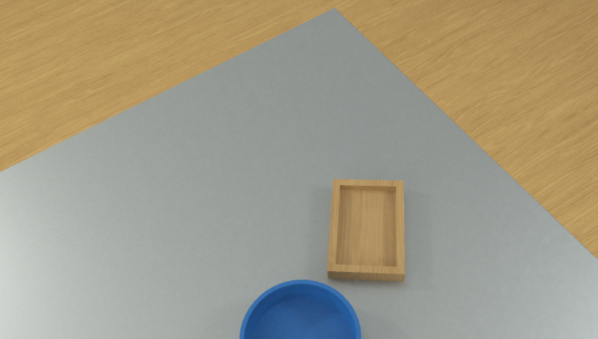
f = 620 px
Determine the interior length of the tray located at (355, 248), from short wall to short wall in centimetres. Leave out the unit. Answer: 9
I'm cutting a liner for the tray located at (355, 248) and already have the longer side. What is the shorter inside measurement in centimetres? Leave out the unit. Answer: 5
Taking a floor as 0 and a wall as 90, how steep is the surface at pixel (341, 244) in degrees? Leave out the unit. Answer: 0
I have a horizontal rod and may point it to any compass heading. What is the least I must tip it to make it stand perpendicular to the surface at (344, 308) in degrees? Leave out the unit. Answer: 4
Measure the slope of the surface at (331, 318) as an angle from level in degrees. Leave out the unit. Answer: 0
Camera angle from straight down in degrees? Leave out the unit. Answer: 35
